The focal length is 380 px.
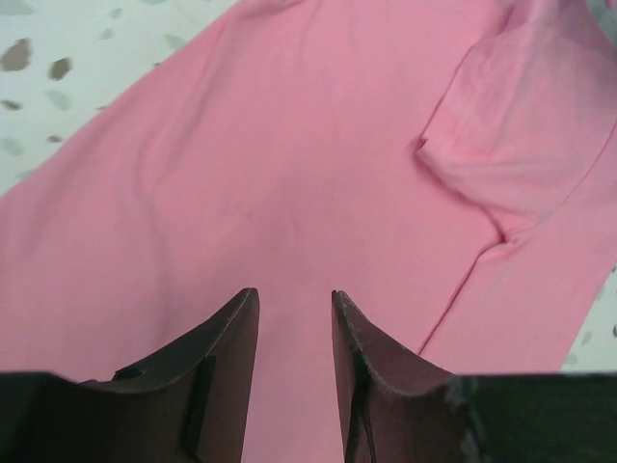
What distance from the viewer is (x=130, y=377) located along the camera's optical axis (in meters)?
0.07

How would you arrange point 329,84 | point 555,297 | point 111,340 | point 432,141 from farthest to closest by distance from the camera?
1. point 555,297
2. point 432,141
3. point 329,84
4. point 111,340

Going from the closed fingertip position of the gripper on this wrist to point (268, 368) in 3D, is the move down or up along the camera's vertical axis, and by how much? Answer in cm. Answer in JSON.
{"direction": "down", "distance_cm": 5.6}

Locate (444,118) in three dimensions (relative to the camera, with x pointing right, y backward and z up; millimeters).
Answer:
(97, -279, 87)

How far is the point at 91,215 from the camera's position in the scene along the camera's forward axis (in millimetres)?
204

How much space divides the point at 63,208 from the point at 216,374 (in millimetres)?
172

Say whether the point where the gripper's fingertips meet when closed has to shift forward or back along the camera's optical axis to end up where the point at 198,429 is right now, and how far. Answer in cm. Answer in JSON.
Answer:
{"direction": "back", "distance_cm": 8.1}

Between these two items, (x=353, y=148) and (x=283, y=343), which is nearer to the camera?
(x=283, y=343)

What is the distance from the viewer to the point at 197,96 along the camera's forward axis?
226mm

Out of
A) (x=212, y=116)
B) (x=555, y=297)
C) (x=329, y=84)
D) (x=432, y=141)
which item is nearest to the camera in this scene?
(x=212, y=116)

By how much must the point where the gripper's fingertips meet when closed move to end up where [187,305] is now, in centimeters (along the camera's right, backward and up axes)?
(-6.5, -6.6, -1.6)

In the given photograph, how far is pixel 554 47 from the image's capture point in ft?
1.04

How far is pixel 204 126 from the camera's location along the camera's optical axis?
0.23 meters

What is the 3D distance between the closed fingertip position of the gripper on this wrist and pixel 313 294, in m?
0.09

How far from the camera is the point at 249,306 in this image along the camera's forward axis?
12.4 centimetres

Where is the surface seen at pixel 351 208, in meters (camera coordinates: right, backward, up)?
(0.024, -0.250, 0.017)

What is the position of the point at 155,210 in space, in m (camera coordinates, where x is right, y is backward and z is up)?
(-0.091, -0.214, 0.014)

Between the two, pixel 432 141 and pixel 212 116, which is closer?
pixel 212 116

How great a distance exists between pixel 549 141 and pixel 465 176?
9.4 centimetres

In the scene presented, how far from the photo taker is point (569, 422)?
0.03 m

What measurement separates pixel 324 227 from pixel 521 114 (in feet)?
0.64

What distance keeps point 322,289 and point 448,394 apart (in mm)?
206

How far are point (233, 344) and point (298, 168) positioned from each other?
6.36 inches

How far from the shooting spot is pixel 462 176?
0.914ft

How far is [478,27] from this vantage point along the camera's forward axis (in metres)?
0.30

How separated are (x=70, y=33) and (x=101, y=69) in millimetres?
25

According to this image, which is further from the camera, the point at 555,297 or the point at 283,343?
the point at 555,297
